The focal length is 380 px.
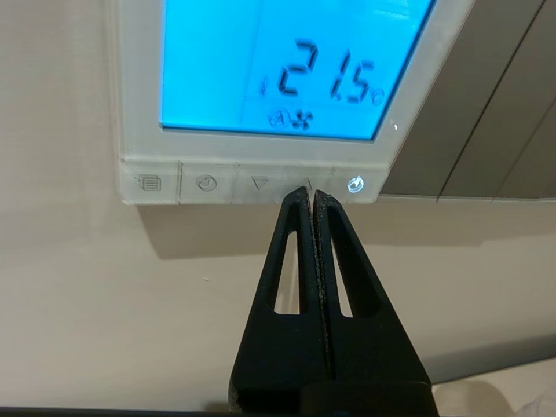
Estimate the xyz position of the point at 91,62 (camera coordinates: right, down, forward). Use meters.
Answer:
(-0.051, -0.040, 0.103)

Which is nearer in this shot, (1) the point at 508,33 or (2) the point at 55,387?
(1) the point at 508,33

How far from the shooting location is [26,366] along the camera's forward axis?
181 millimetres

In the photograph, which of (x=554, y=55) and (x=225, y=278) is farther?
(x=225, y=278)

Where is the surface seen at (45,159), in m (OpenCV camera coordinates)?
(-0.073, -0.015, 0.117)

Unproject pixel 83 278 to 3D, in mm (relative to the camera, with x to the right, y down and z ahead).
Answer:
(-80, 29, 154)

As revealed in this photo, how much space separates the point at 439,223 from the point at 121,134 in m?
0.162

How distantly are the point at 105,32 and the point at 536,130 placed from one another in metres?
0.155

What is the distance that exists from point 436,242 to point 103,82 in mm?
181

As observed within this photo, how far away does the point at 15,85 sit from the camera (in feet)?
0.334

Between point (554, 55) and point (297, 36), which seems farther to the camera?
point (554, 55)

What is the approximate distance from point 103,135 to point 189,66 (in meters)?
0.042

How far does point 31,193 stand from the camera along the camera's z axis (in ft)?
0.406

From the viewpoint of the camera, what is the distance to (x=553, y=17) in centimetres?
11.7

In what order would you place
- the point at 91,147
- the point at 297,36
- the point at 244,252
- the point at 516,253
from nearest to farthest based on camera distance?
the point at 297,36 → the point at 91,147 → the point at 244,252 → the point at 516,253

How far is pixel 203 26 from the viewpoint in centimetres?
8.9

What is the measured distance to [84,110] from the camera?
111 mm

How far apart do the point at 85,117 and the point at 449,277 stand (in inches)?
8.76

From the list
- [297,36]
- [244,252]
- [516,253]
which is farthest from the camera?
[516,253]

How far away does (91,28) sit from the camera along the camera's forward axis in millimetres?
98

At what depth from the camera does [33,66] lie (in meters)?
0.100

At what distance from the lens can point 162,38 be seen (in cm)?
8.8
